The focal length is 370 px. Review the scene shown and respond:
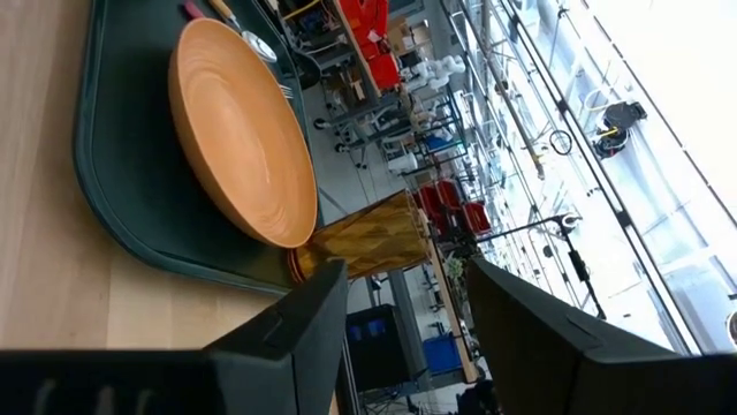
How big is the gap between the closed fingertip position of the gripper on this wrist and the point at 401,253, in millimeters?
295

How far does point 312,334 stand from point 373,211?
34.3 centimetres

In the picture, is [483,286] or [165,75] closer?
[483,286]

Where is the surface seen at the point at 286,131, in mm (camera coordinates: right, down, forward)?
(-110, -101, 487)

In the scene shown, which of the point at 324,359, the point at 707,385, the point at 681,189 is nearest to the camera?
the point at 707,385

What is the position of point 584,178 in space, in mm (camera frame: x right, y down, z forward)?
(2136, -319, 3721)

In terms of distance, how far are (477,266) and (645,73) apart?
416.6 cm

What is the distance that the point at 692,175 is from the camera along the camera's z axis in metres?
3.071

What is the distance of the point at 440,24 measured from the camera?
4682mm

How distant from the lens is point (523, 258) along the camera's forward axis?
388.4 centimetres

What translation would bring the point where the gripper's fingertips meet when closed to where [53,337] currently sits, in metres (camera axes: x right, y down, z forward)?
(-0.161, 0.042, 0.067)

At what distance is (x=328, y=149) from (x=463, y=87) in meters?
2.127

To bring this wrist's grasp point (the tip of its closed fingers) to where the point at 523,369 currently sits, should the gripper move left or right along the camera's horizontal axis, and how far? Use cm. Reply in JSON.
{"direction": "right", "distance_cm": 2.0}

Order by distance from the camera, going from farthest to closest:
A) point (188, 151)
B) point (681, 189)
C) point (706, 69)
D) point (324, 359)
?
point (681, 189)
point (706, 69)
point (188, 151)
point (324, 359)

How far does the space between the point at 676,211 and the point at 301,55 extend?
3.851 metres

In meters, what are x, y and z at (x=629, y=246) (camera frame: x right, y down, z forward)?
(2.218, 0.309, 3.186)

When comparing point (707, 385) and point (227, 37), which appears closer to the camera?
point (707, 385)

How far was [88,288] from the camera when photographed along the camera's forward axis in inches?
7.85

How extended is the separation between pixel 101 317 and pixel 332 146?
3.729 meters

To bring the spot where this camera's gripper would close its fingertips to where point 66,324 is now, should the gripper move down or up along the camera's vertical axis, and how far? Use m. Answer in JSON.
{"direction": "down", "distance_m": 0.038}

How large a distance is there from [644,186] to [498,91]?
189.3 cm

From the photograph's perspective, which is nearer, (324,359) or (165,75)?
(324,359)

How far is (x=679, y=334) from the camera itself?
302.8cm

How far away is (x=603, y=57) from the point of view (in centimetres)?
362.6

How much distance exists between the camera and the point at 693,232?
3.148m

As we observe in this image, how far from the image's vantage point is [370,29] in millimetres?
2643

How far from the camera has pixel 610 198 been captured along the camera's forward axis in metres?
3.255
